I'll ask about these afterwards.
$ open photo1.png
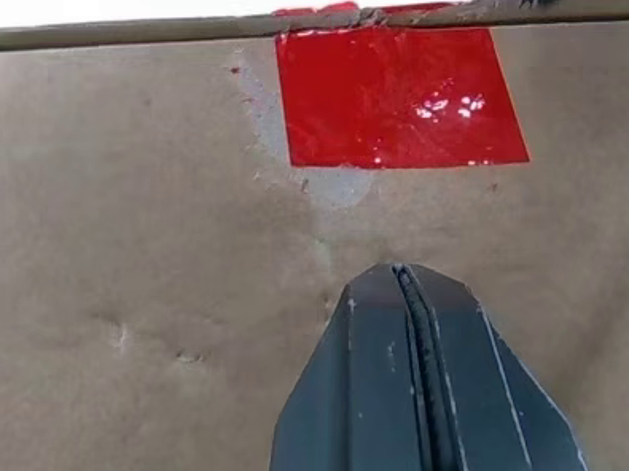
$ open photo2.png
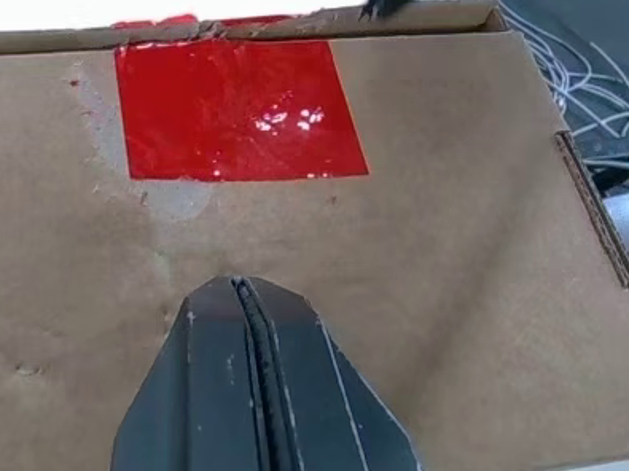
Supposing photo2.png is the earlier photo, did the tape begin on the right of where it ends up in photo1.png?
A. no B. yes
A
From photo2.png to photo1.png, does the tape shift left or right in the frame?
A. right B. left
A
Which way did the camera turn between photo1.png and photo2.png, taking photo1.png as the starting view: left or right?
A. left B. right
B
